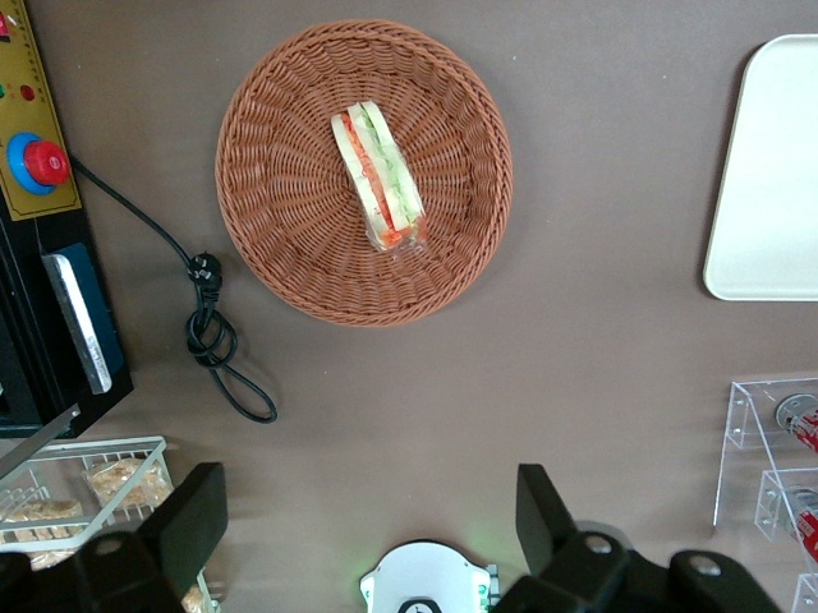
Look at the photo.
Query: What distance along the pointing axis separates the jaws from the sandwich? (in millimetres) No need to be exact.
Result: Roughly 321 mm
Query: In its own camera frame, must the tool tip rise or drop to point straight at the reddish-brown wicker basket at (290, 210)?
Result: Up
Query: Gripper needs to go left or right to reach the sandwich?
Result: Left
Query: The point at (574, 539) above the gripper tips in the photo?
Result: No
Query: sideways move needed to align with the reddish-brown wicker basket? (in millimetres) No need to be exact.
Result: Left by 119 mm
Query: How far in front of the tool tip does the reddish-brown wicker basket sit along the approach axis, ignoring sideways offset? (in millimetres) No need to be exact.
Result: Roughly 403 mm
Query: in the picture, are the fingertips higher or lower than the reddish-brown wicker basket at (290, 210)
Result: Lower
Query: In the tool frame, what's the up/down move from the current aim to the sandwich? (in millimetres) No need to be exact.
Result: Up by 143 mm
